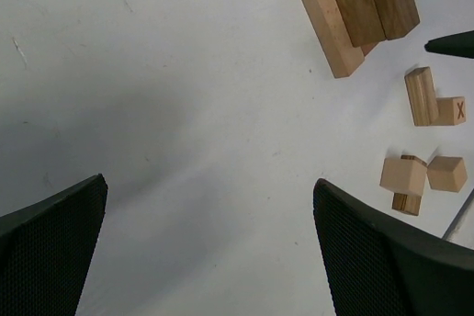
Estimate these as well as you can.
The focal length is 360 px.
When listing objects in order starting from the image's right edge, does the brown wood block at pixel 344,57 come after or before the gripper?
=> before
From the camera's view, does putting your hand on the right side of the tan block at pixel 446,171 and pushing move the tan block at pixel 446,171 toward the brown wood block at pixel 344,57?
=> yes
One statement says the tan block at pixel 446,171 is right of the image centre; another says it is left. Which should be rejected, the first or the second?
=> the second
